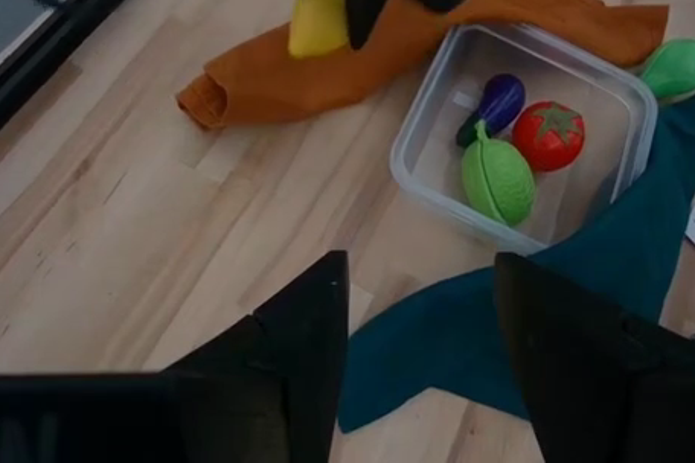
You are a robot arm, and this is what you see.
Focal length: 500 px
(1) If the arm swaps the places of the lemon and the purple eggplant, which way does the purple eggplant travel in the image, left or right?
A. left
B. right
Solution: A
(2) If a scanner read this picture from top to bottom, which of the red tomato seen at [549, 133] or the lemon would get scanned last?
A. the red tomato
B. the lemon
Solution: A
(3) Numbering them 1 and 2 from the left in this photo, which gets number 1, the light green fruit seen at [499, 177] or the lemon?
A. the lemon
B. the light green fruit
Solution: A
